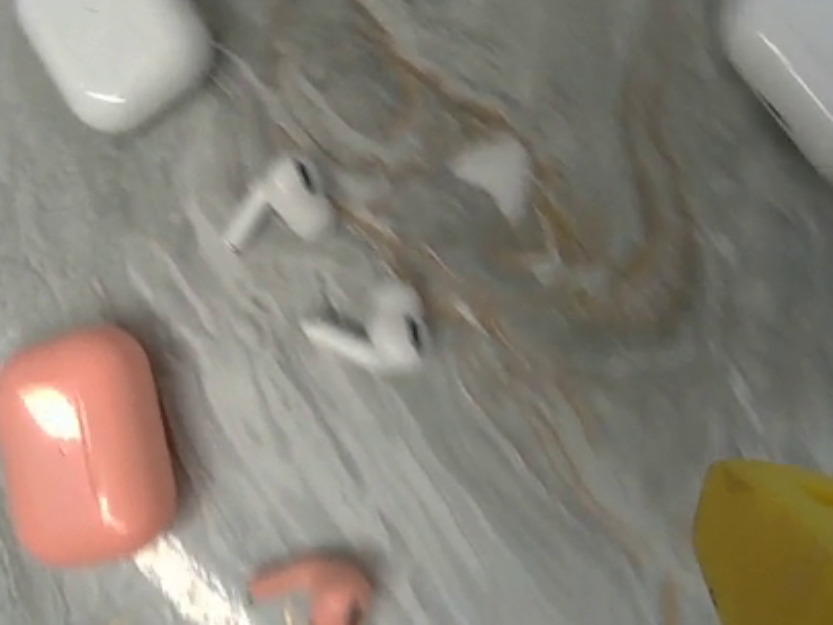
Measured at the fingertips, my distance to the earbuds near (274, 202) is 5 in.
